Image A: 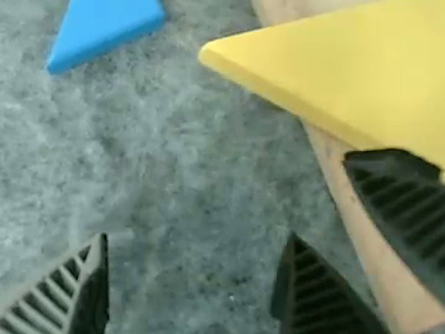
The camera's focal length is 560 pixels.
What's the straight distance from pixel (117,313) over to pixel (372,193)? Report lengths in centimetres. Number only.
7.5
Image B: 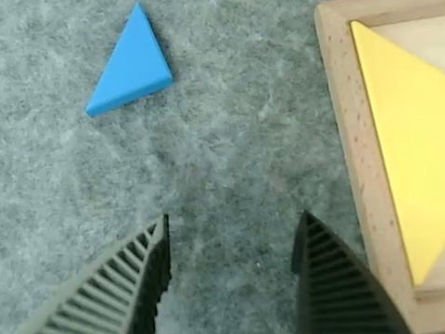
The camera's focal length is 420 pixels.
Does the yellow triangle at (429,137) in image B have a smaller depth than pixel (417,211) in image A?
no
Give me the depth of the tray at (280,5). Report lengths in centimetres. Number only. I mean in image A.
15.3
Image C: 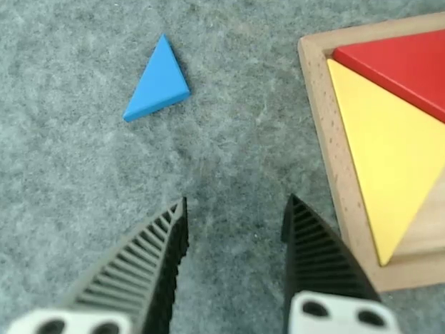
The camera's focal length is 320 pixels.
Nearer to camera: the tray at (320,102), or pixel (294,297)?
pixel (294,297)
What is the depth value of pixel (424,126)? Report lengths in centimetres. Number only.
14.0
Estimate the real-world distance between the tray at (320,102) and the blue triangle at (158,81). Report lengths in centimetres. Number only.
7.5
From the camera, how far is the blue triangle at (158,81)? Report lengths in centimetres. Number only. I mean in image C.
15.1
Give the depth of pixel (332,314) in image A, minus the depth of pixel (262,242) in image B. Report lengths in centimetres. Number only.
-3.7
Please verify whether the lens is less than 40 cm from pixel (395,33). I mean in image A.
yes
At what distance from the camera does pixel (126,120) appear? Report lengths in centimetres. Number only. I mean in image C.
15.2
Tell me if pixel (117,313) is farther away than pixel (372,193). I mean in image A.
yes
